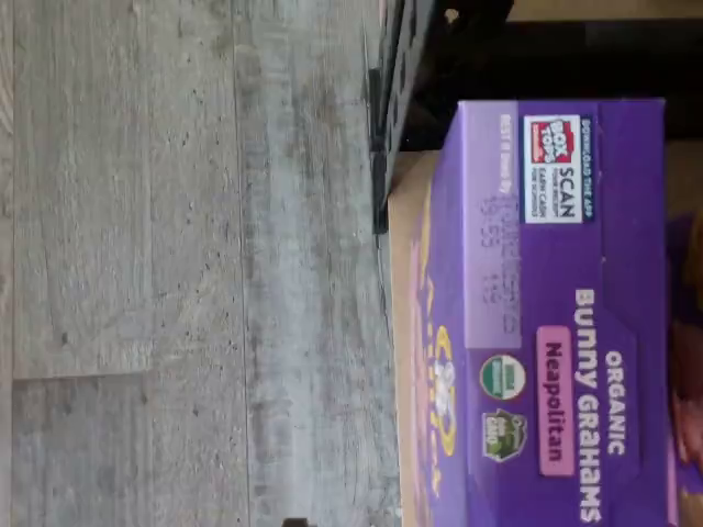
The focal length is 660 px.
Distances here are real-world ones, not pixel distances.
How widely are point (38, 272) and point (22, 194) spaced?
5.1 cm

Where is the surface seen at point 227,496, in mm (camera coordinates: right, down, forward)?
(-81, 134, 403)

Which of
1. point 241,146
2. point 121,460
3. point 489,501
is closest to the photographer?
point 489,501

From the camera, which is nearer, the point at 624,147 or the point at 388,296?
the point at 624,147

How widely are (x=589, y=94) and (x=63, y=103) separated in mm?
322

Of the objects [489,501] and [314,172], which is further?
[314,172]

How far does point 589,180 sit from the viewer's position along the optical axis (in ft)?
0.488

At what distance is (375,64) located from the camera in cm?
44.1

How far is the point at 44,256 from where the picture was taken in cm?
41.8

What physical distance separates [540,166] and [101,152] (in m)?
0.350

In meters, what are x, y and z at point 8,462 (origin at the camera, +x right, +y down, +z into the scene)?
(-0.213, 0.113, 0.402)

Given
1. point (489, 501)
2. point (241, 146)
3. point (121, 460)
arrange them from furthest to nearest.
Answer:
point (241, 146) > point (121, 460) > point (489, 501)

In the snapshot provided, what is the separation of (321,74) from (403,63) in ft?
0.738

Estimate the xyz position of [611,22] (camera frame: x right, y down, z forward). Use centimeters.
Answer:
(11.0, -11.2, 29.4)

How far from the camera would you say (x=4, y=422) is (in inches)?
15.93

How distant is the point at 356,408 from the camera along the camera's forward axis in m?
0.412

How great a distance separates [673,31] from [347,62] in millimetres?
208

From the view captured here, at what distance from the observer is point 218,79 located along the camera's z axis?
1.426 ft

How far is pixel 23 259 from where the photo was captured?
1.369 ft

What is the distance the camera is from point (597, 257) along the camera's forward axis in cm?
14.7

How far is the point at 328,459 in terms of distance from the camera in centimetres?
40.8

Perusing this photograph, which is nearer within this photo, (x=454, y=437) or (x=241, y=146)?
(x=454, y=437)

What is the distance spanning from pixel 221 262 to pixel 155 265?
41 mm
